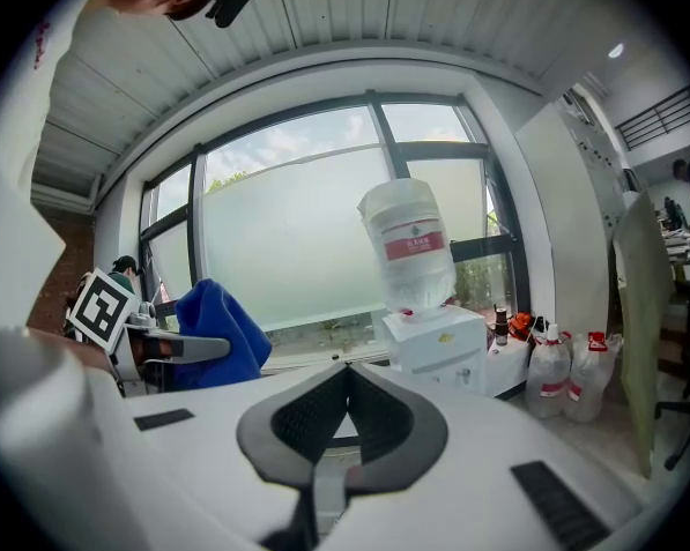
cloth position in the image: (221, 327)
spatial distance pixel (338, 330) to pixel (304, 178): 1.25 m
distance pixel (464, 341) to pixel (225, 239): 1.64 m
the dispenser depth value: 0.45 m
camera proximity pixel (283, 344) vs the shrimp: Not found
